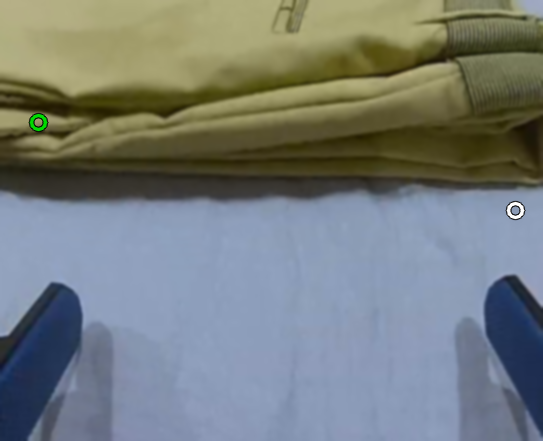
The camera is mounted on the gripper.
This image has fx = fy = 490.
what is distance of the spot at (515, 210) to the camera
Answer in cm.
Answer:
about 14.4 centimeters
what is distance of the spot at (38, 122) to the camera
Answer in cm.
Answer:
about 14.0 centimeters
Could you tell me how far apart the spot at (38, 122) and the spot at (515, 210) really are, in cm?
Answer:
about 15.6 centimeters
